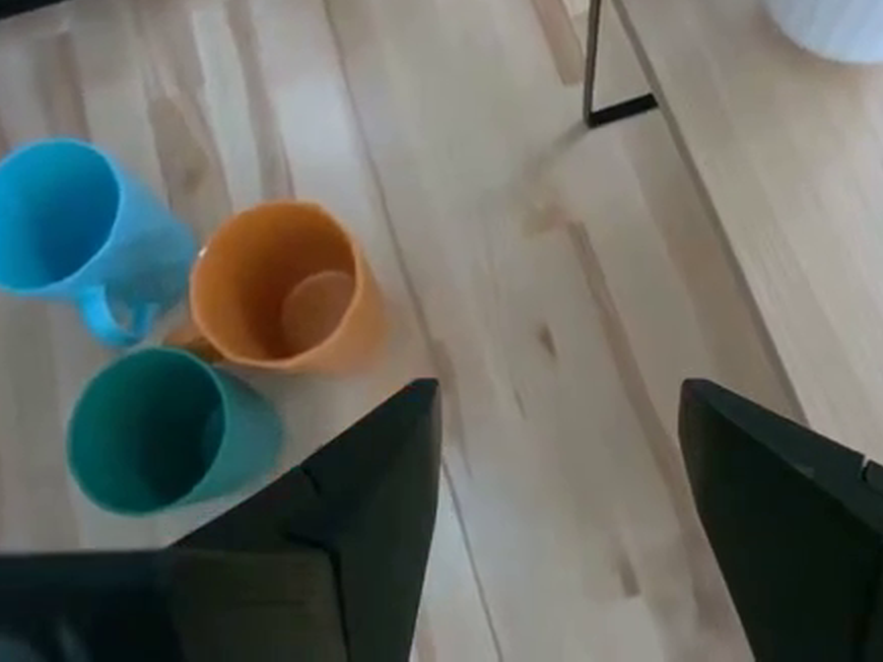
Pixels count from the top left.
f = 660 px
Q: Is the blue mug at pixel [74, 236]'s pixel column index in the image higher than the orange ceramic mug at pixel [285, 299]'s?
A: no
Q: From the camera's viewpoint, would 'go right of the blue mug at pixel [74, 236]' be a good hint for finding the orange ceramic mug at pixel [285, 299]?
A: yes
